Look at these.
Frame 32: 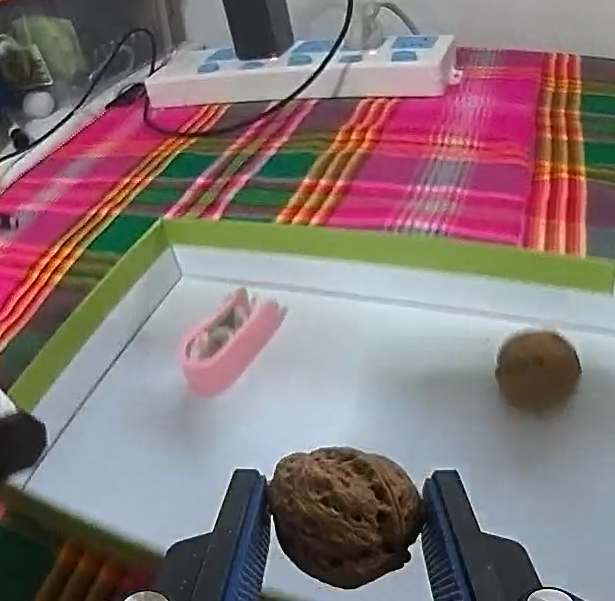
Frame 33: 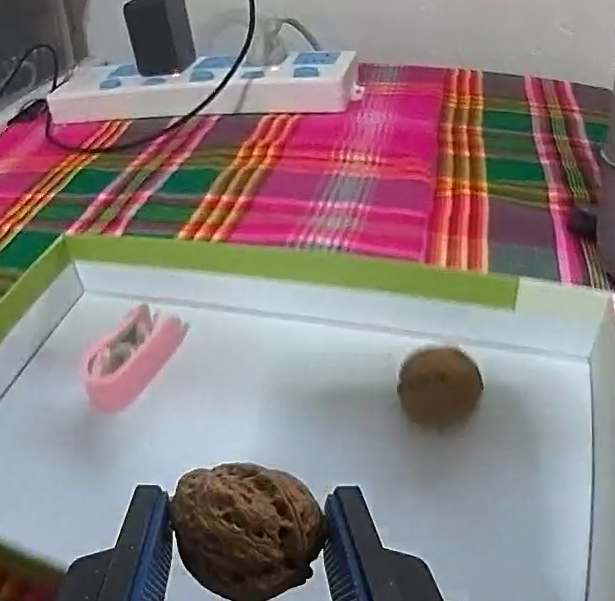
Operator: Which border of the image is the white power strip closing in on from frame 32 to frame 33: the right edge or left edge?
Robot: left edge
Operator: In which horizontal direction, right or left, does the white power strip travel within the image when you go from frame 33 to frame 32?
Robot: right
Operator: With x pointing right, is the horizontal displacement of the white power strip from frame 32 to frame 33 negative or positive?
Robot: negative
